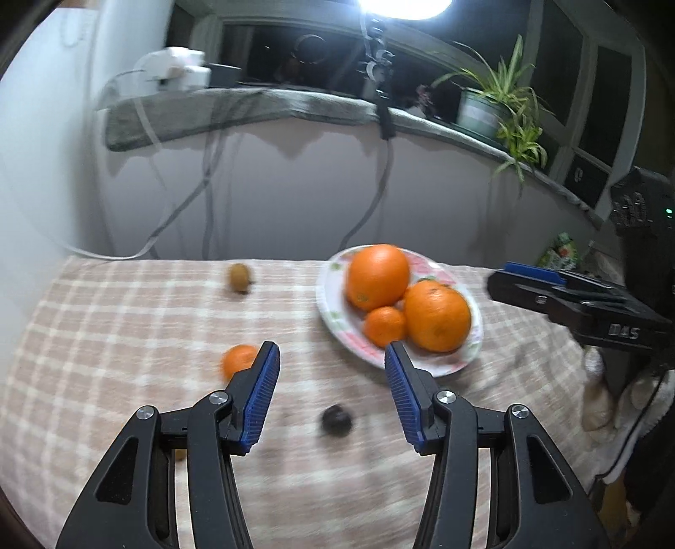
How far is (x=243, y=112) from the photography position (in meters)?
0.30

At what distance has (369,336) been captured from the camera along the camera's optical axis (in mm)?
224

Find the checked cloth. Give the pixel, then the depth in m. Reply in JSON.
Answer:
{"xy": [126, 338], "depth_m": 0.186}

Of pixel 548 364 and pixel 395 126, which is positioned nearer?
pixel 548 364

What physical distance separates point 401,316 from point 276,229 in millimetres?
303

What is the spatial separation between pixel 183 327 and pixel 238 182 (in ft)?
0.85

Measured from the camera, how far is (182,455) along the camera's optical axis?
0.13 meters

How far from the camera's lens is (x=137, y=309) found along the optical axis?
0.696 ft

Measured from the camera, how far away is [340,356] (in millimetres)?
231

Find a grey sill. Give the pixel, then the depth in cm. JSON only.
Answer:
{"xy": [253, 110], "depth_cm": 29.7}

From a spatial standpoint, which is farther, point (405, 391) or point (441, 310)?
point (441, 310)

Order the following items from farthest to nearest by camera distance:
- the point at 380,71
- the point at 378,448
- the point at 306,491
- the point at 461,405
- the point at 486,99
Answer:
the point at 486,99 > the point at 380,71 > the point at 378,448 > the point at 306,491 > the point at 461,405

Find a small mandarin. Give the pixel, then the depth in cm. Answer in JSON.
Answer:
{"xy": [384, 325], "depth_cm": 21.8}

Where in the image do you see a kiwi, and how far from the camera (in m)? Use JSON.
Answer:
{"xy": [240, 277], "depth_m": 0.254}

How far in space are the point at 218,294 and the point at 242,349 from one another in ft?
0.32

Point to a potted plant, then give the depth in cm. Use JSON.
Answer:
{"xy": [489, 105], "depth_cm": 38.4}

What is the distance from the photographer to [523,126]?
0.32 metres

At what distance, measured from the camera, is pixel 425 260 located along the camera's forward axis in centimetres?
31.7

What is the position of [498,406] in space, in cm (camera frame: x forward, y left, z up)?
(20.5, -17.0, -13.0)

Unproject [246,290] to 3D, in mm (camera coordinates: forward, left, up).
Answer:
(266, 92, -10)

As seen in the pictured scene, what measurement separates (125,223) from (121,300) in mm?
246

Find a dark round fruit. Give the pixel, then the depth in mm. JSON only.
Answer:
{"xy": [336, 420], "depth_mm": 166}

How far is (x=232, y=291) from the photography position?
262 mm
